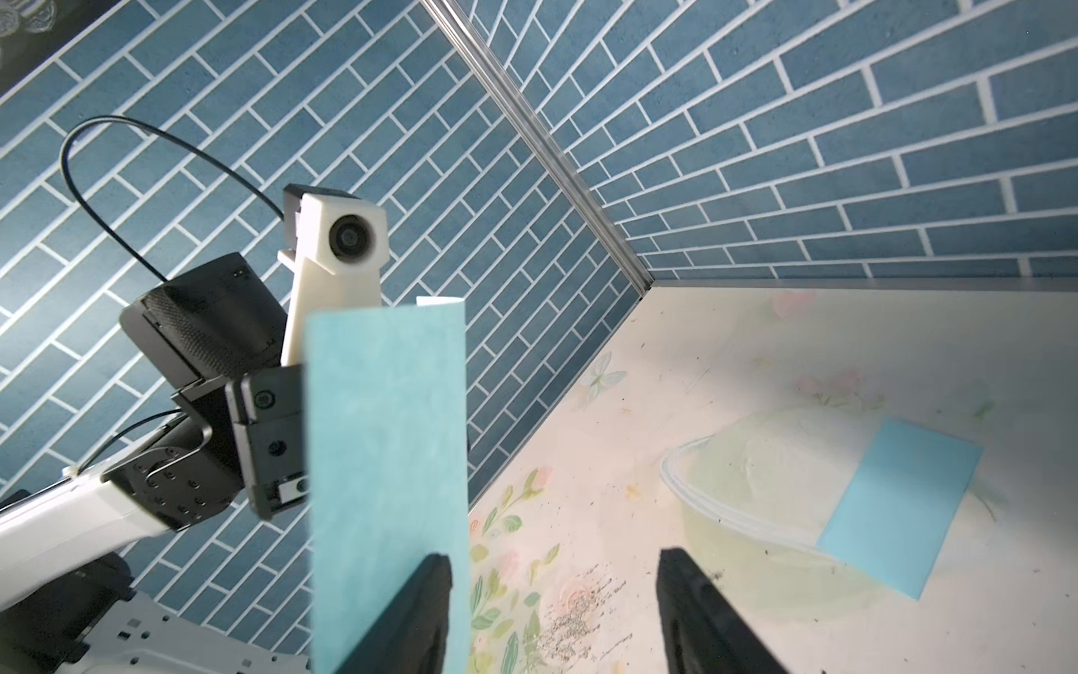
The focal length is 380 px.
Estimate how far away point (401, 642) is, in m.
0.067
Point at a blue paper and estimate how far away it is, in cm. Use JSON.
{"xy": [885, 532], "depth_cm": 28.6}
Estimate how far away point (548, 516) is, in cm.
54.5
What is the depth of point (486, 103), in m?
0.677
